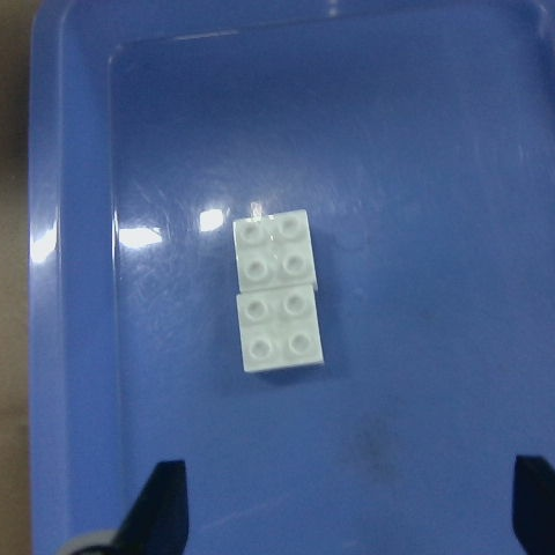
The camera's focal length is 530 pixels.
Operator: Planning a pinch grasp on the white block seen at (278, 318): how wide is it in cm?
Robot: About 3.1 centimeters, judging by the image.
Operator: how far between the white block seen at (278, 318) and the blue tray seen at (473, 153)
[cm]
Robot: 12.0 centimeters
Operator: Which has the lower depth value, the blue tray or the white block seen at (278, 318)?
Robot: Pretty sure it's the white block.
